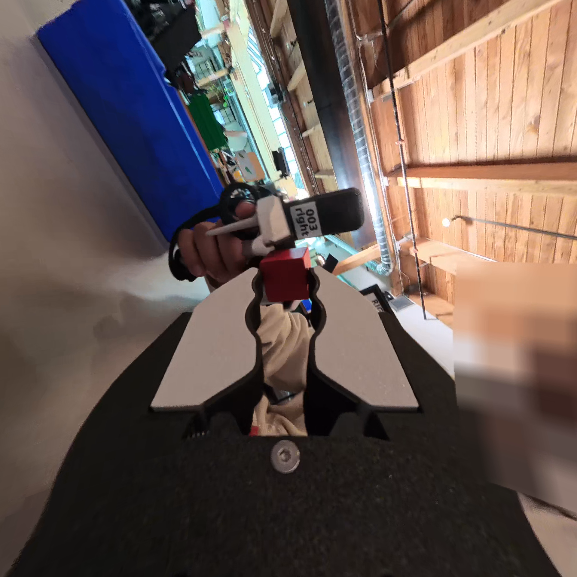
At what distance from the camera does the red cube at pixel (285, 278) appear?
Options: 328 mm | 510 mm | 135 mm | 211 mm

135 mm

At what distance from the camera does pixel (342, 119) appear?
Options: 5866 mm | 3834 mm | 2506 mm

3834 mm

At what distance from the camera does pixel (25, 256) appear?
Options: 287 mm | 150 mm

150 mm

